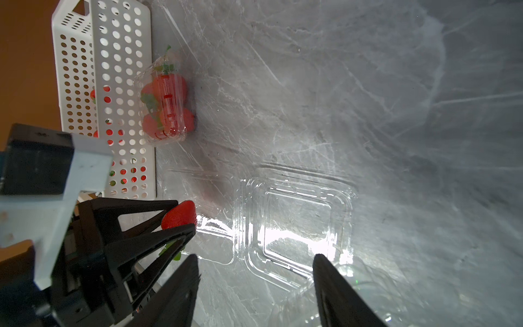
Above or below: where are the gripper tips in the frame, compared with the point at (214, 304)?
Above.
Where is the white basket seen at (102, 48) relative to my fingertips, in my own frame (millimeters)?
Left 219 mm, then up 104 mm, then forward 230 mm.
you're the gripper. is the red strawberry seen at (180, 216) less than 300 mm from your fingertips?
Yes.
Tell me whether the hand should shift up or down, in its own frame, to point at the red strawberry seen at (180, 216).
Down.
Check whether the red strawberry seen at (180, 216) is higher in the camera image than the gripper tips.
Yes.
